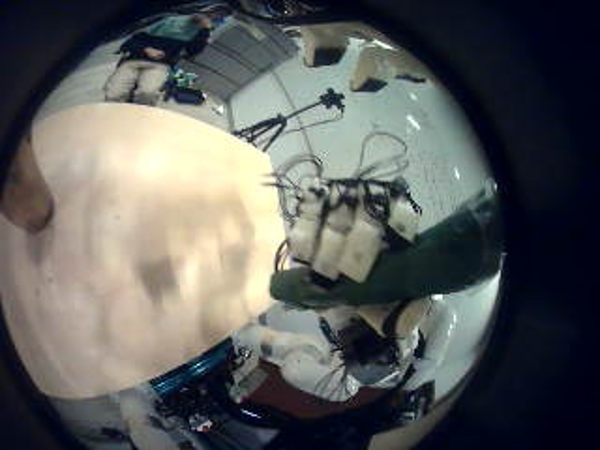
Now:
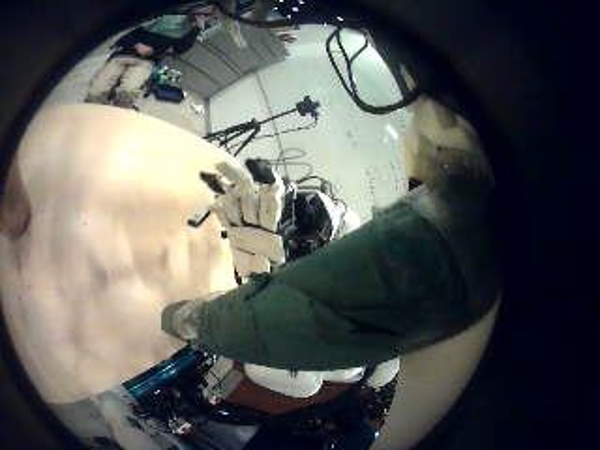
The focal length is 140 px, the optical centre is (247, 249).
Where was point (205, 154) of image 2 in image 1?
[238, 150]
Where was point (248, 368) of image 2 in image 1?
[286, 369]
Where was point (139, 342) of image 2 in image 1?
[172, 339]
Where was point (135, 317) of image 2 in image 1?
[170, 314]
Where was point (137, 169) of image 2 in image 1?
[171, 164]
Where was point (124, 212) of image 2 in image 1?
[160, 207]
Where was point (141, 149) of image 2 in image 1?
[173, 144]
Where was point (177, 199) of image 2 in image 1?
[212, 194]
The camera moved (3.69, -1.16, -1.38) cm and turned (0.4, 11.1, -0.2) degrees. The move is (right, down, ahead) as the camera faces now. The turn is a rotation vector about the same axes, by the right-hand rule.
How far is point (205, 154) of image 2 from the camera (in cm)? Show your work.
In image 1: (238, 150)
Lens distortion: too large to triangulate
Estimated depth ≈ 51.6 cm
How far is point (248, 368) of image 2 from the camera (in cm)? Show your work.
In image 1: (286, 369)
Lens distortion: too large to triangulate
Estimated depth ≈ 28.5 cm
